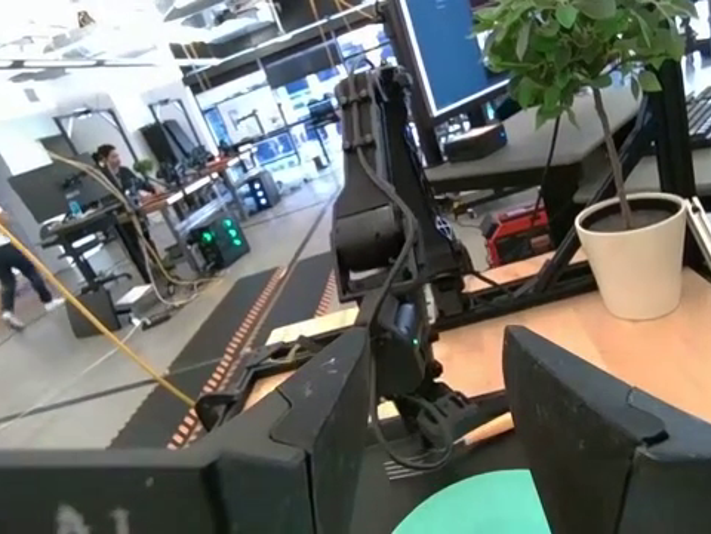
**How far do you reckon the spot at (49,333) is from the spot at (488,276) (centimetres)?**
480.3 centimetres

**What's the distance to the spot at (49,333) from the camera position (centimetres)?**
455.8 centimetres

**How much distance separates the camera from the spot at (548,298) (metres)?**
0.728 metres

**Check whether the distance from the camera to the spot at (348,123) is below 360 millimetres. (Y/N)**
N

